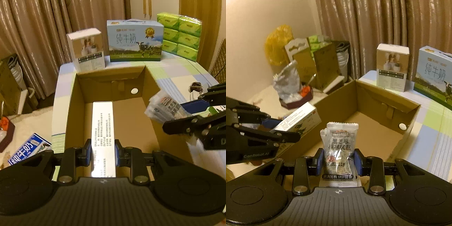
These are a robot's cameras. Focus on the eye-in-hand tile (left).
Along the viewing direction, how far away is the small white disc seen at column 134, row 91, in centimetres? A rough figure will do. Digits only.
44
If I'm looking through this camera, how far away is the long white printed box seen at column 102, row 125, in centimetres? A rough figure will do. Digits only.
14
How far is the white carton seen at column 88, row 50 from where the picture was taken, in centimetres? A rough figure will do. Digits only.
50
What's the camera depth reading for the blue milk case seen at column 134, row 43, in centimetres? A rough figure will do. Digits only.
56
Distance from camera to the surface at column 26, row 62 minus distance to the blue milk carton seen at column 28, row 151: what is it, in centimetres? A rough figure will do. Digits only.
64
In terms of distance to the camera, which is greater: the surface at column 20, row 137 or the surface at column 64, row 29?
surface at column 64, row 29
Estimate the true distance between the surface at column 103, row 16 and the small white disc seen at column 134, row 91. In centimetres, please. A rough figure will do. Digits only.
120
